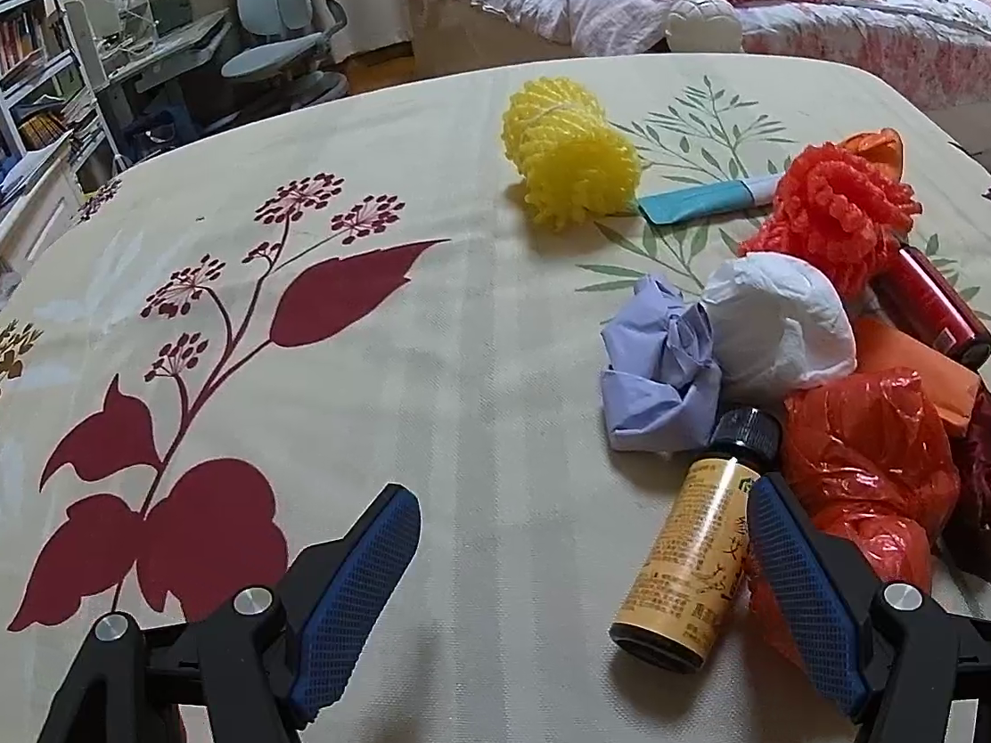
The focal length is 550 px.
the small red bottle depth estimate = 174 millimeters
width (the yellow spiky roll at <576, 161>) = 44 millimeters
